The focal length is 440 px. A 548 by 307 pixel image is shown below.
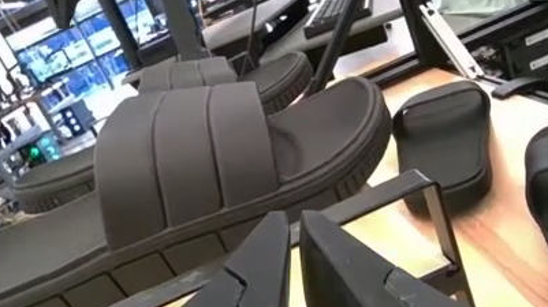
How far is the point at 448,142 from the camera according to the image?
1.526 ft

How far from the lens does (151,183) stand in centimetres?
17.7

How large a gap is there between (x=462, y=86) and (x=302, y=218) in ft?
1.506

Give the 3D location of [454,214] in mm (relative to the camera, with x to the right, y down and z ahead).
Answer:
(161, 55, 406)

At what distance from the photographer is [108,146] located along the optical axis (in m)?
0.180

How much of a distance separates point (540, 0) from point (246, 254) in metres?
0.896

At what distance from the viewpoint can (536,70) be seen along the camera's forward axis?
0.784 metres

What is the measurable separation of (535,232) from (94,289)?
0.322m

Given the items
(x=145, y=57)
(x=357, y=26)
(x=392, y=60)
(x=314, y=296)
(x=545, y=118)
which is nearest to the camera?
(x=314, y=296)

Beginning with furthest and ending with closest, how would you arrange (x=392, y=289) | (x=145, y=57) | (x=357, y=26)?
(x=145, y=57) > (x=357, y=26) > (x=392, y=289)

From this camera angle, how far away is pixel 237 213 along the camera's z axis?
7.13 inches

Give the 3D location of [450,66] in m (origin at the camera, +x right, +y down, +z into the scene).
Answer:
(0.286, -0.143, 0.735)

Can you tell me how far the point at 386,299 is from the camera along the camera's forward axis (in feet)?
0.211

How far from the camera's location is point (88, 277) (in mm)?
193

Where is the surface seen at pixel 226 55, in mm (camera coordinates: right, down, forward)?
(-121, -247, 1103)

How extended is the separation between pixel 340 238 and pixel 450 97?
1.505 ft

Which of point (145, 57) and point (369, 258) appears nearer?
point (369, 258)

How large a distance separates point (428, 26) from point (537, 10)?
7.93 inches

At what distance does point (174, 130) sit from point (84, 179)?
189mm

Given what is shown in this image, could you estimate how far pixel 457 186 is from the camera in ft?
1.283

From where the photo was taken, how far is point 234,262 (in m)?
0.075

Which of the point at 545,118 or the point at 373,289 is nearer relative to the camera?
the point at 373,289

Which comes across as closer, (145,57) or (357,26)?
(357,26)
